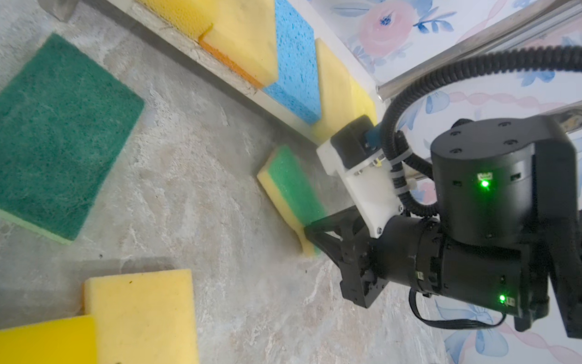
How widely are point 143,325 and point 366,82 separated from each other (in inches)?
19.00

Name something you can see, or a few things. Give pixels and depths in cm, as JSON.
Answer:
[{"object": "pale yellow sponge", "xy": [148, 353], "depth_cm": 19.0}]

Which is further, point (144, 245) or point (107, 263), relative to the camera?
point (144, 245)

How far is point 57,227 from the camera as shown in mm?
173

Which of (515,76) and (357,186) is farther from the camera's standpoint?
(515,76)

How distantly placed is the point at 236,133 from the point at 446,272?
239 millimetres

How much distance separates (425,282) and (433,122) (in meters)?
0.73

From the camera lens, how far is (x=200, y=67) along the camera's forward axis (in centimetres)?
33.4

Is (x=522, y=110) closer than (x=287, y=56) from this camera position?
No

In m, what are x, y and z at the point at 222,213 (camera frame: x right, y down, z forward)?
(-0.068, 0.030, 0.298)

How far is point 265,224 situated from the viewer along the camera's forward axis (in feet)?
1.11

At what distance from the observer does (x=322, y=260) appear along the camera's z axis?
405mm

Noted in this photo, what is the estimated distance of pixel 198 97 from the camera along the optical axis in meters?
0.32

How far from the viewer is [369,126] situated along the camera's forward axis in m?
0.28

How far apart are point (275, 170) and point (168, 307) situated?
0.19 meters

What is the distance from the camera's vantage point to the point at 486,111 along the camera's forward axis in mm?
811

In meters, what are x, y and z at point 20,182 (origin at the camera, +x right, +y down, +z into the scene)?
(-0.153, 0.000, 0.166)

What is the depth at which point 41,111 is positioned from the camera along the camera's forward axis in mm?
185
